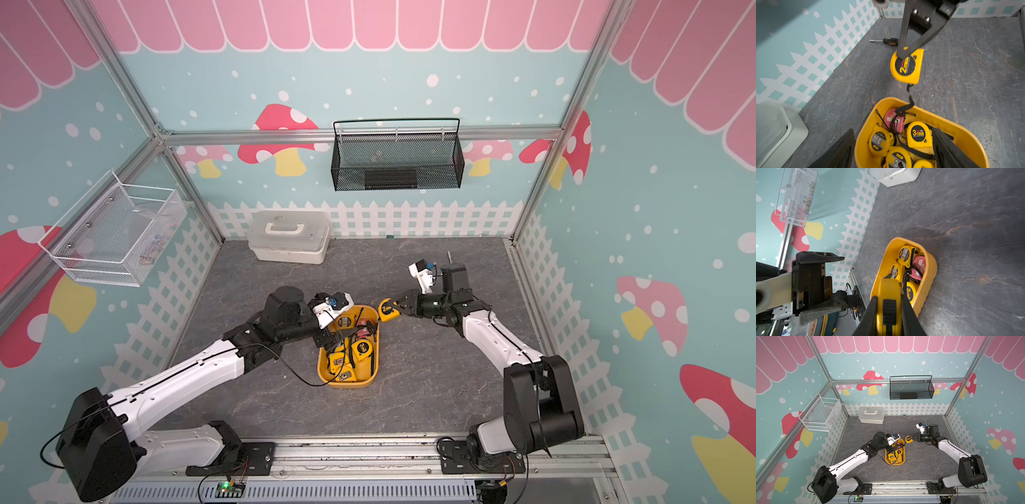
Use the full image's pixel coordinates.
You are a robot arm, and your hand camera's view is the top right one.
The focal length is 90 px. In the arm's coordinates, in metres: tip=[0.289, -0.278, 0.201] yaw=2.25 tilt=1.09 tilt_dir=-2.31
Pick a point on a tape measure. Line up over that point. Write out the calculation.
Tape measure: at (906, 66)
Where the gripper would land: (910, 143)
Gap right in the image ~ 0.021 m, after correcting for the viewing angle (in raw pixels, the point is left of the landing spot)
Gap up in the image ~ 0.096 m
Image right, in the arm's axes = (cos(yaw), sin(yaw)) = (cos(2.25), sin(2.25)) = (-0.628, 0.778)
Image up, in the arm's axes = (-sin(yaw), cos(yaw)) = (-0.778, -0.628)
Move = gap right * image right + gap up * image up = 0.021 * (-0.628, 0.778) + 0.096 * (-0.778, -0.628) = (-0.088, -0.044) m
New position = tip + move = (0.289, -0.278) + (-0.088, -0.044) = (0.201, -0.322) m
Length of the move = sqrt((-0.088)**2 + (-0.044)**2) = 0.098 m
Lined up before moving (within 0.02 m)? 0.098 >= 0.02, so no
